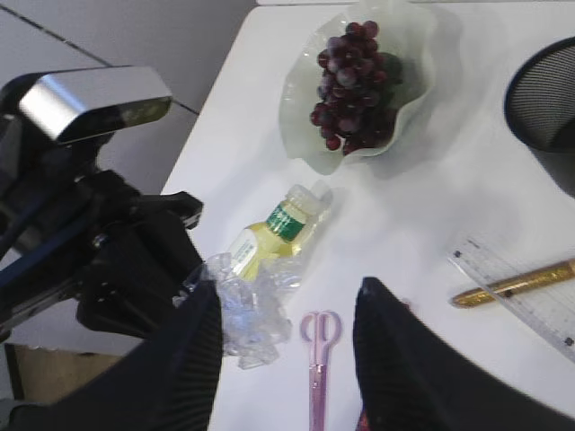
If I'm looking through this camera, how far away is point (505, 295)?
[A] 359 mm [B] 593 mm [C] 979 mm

[A] 359 mm

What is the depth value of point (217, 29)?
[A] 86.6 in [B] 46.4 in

[B] 46.4 in

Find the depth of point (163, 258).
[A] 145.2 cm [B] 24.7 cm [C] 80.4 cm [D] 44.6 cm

[B] 24.7 cm

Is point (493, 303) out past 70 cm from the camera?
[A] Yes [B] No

[B] No

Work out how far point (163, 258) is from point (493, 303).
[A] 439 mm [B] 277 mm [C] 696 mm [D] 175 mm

[B] 277 mm

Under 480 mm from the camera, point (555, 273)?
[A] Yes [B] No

[A] Yes

